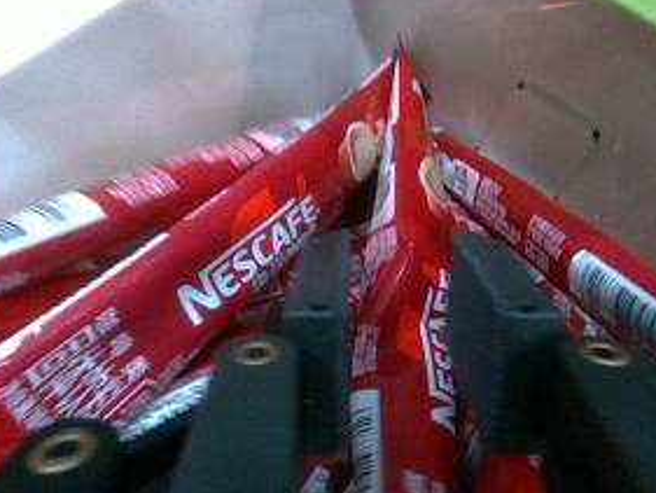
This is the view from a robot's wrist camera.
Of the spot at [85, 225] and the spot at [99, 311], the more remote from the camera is the spot at [85, 225].
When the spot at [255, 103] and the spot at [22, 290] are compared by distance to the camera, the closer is the spot at [22, 290].
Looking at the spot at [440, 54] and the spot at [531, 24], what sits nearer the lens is the spot at [531, 24].
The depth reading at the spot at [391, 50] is 154 mm.
